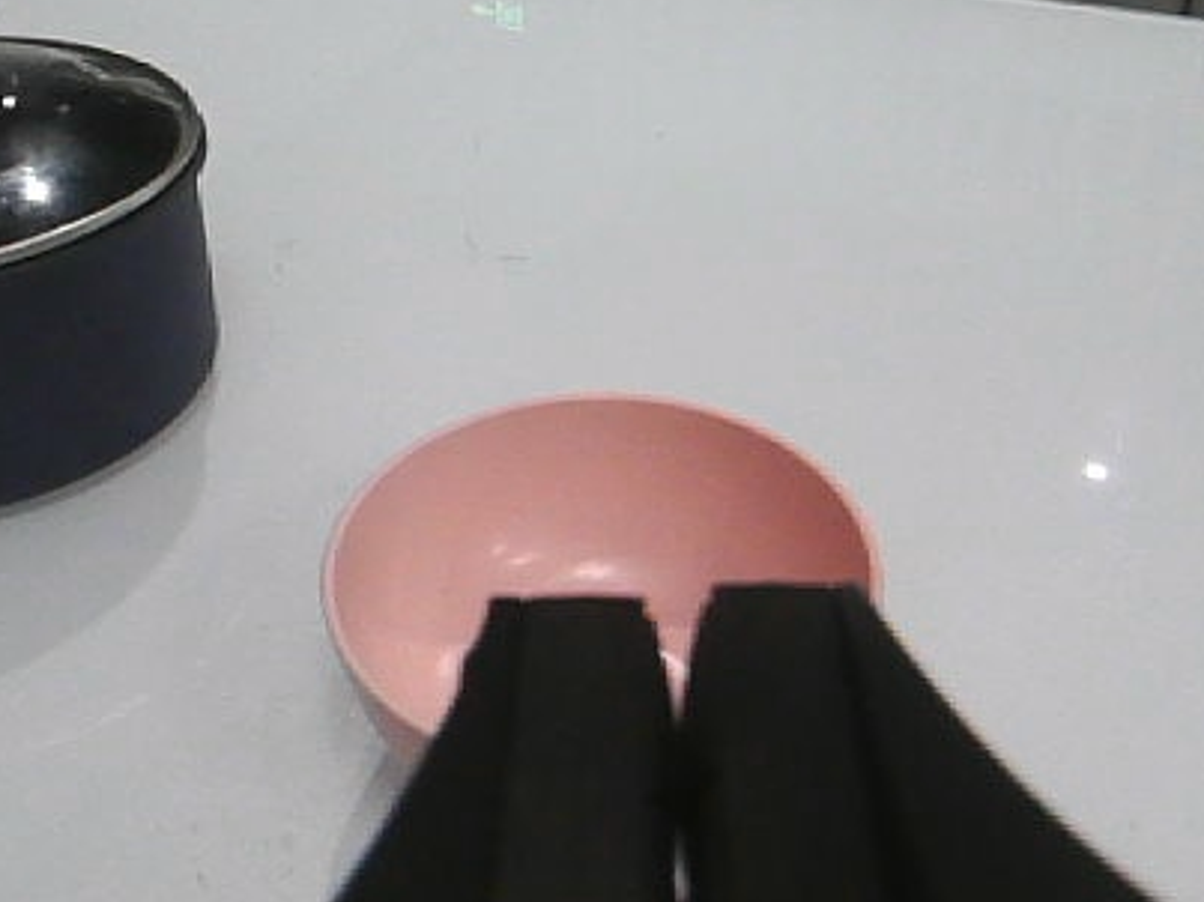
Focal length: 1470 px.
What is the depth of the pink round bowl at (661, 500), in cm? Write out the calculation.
Real size ≈ 13.5 cm
Edge pixels: (327, 617), (836, 485)
Size in the image = √((836 − 327)² + (617 − 485)²) = 526 px
Depth = focal length × real size ÷ size in the image = 1470 × 13.5 ÷ 526 = 37.7 cm
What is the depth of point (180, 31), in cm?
79.4
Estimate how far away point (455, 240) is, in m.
0.608
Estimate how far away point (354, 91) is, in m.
0.735
